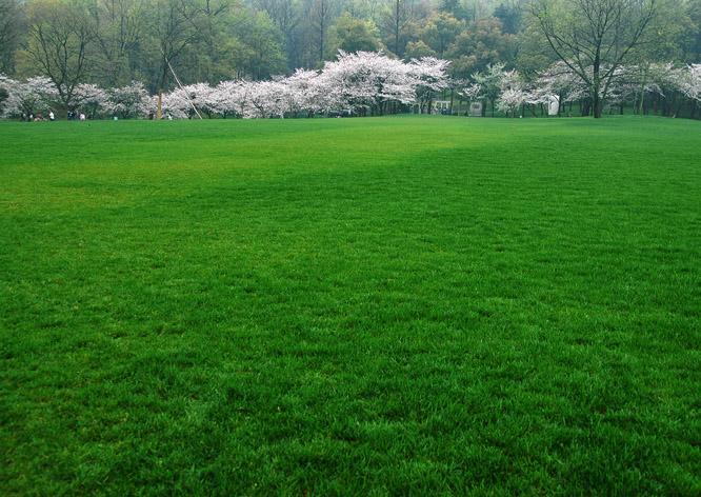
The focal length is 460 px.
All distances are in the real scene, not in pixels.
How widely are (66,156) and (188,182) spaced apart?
8.36 m

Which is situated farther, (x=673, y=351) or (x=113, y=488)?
(x=673, y=351)

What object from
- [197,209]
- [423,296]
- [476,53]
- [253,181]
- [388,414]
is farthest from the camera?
[476,53]

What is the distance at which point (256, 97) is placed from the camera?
6281 centimetres

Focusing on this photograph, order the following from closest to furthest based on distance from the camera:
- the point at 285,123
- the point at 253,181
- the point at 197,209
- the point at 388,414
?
the point at 388,414 → the point at 197,209 → the point at 253,181 → the point at 285,123

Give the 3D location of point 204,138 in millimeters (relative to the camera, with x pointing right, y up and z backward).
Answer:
(-7940, 5991, -25172)

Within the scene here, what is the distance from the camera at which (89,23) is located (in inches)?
2345

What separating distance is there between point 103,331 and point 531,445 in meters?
3.97

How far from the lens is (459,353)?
4137 millimetres

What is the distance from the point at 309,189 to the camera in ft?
38.9

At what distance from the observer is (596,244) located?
734 centimetres

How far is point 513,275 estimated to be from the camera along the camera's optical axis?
607cm

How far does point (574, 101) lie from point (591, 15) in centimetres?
2508

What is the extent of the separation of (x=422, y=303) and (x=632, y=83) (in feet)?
215

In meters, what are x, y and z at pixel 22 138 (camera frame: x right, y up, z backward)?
(-16.87, 5.66, -23.78)

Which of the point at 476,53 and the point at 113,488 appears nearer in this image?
the point at 113,488

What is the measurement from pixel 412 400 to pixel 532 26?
55.2 metres

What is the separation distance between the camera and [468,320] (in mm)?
4785

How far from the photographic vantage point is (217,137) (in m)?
25.8

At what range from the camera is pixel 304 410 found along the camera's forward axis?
11.1ft

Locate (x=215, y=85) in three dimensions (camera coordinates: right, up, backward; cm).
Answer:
(-1988, 2391, -6794)

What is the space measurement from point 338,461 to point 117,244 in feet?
19.6

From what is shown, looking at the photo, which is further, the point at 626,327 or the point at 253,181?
the point at 253,181
